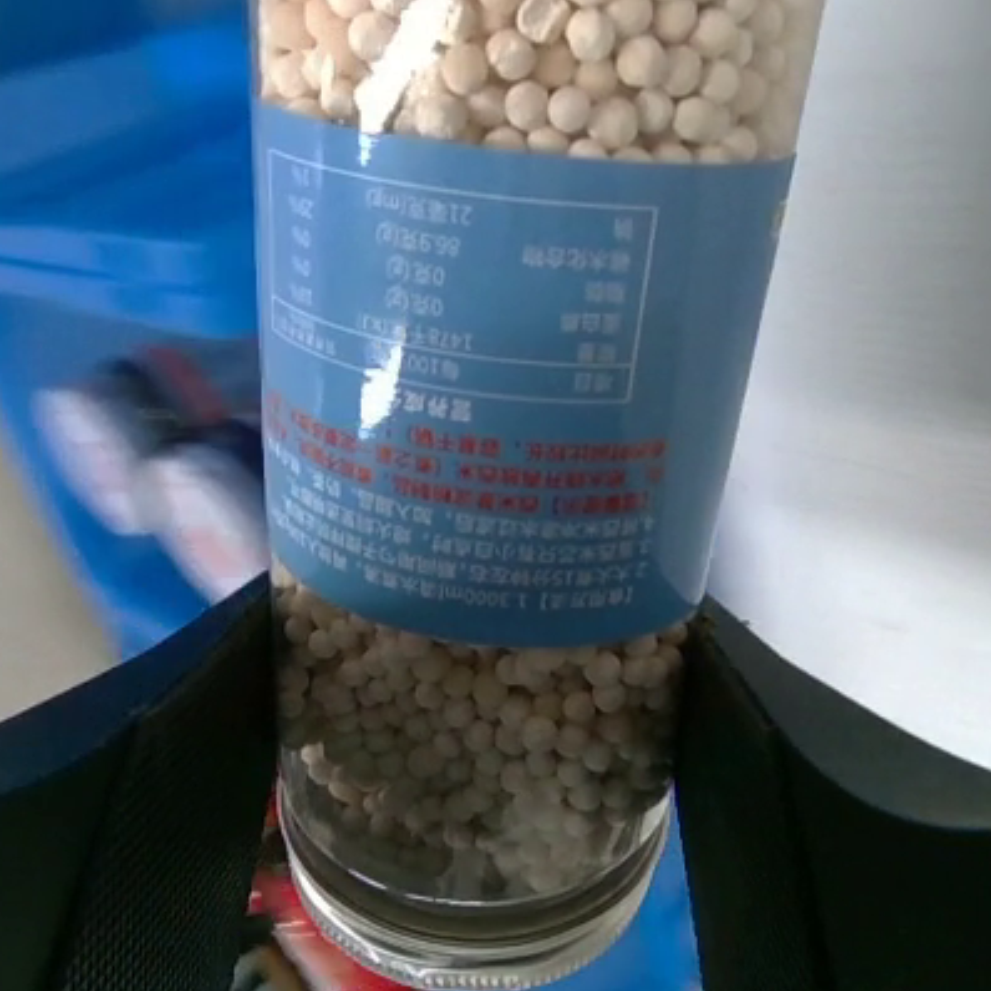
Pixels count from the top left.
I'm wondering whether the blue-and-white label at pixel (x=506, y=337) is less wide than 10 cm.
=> yes
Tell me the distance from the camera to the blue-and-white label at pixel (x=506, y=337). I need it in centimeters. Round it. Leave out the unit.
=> 9
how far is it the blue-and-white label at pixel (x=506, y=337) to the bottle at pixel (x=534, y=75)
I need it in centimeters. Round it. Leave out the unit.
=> 2
